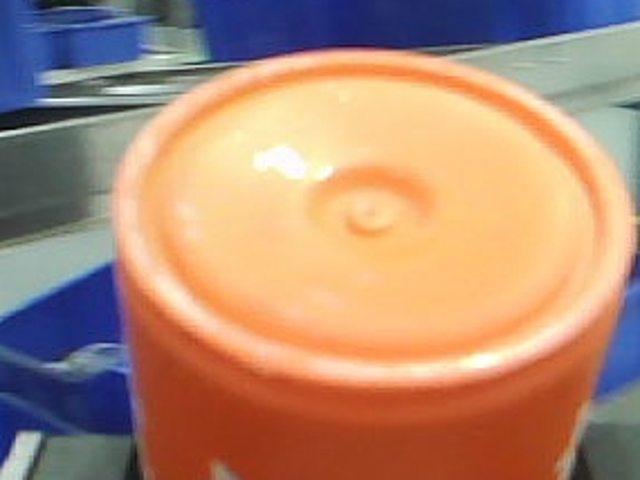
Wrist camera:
Operator: Q: distance between the orange capacitor located at [371, 375] and the surface at [248, 88] (meters)? Digits only.
Robot: 0.037
Operator: need distance the surface at [342, 189] to the surface at [526, 162]
Use meters. Digits only.
Robot: 0.017
Operator: What's the distance to the surface at [248, 88] from the camera position (meters)? Digits only.
Robot: 0.106
Operator: Estimate how far from the lens the orange capacitor located at [371, 375] is. Use meters. Digits only.
Robot: 0.080
Operator: In this picture, how far from the camera is the surface at [614, 285] (meters)? Digits only.
Robot: 0.089
Operator: depth of the surface at [232, 324]
Use meters. Digits only.
Robot: 0.084
Operator: Range to the surface at [463, 268] (meters)? Digits only.
Robot: 0.088
